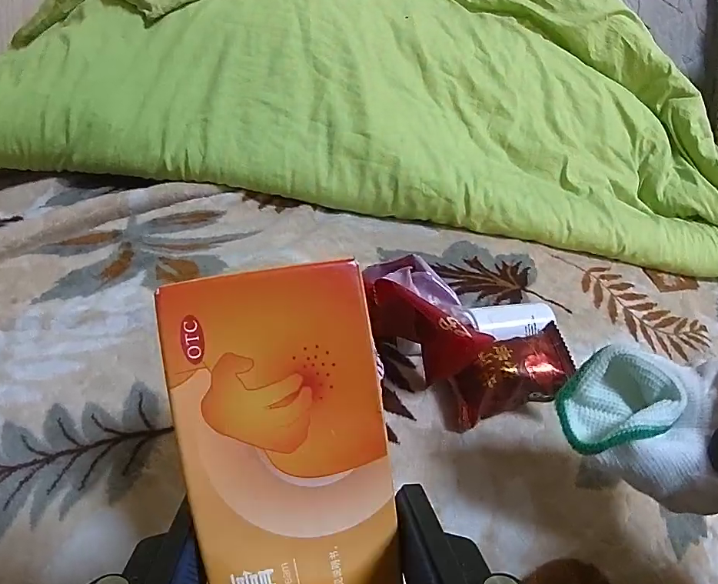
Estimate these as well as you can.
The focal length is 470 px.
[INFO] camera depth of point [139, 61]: 38 centimetres
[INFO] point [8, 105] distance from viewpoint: 34 centimetres
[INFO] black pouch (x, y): not in frame
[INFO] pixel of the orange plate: no orange plate in this image
